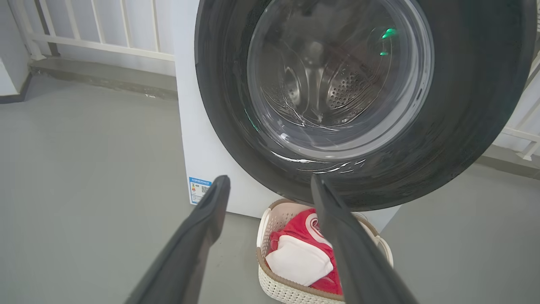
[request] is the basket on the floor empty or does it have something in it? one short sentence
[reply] it has some red and white fabric in it.
[request] Which of point (359,141) or point (267,17) is the shorter distance from the camera?
[reply] point (267,17)
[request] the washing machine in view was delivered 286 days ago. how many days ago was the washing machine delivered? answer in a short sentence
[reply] it was delivered 286 days ago.
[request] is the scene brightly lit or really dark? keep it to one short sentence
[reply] it's fairly brightly lit.
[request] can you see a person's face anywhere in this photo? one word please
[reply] no
[request] Is the camera more than 160 cm away from point (130,52)?
[reply] no
